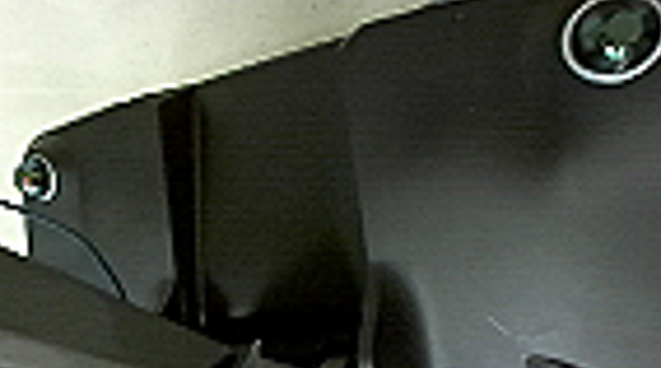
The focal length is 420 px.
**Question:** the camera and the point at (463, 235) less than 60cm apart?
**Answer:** Yes.

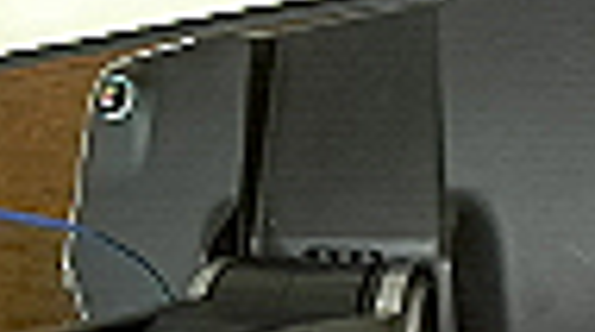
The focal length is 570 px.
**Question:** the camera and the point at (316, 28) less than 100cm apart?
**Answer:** Yes.

